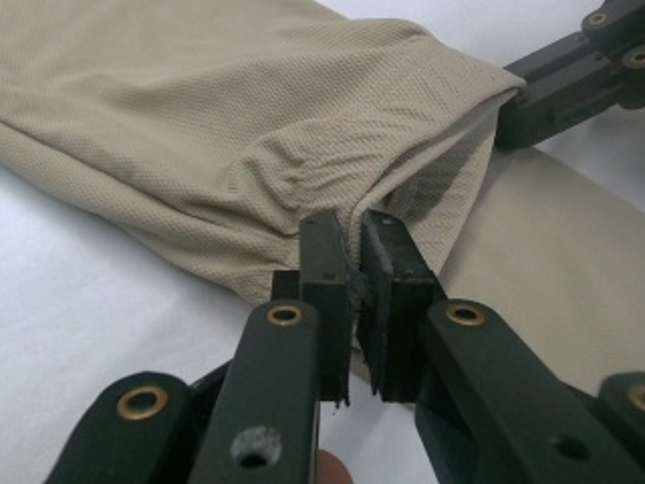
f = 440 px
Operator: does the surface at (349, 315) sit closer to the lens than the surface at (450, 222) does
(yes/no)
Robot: yes
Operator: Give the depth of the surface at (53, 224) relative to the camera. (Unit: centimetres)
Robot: 13.6
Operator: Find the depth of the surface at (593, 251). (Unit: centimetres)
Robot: 17.0
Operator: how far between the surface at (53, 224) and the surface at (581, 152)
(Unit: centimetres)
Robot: 22.1
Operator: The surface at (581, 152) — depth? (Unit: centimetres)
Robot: 20.7
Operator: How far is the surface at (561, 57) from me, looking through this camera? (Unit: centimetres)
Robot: 17.9
